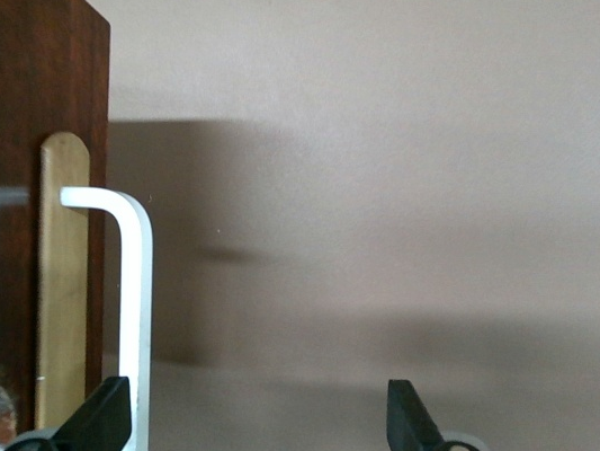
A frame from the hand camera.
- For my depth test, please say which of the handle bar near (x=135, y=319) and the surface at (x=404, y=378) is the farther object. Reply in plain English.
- The surface at (x=404, y=378), I'd say.
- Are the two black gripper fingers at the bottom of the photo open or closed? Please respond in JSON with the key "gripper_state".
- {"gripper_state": "open"}
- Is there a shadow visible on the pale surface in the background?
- Yes, there is.
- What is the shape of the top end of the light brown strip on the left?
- Rounded
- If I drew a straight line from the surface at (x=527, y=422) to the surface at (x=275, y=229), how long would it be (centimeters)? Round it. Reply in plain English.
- My estimate is 21 centimetres.
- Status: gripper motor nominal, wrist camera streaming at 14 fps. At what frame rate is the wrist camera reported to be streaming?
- 14 fps
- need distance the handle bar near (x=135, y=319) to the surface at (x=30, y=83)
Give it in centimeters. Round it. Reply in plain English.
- About 9 centimetres, straight-line.
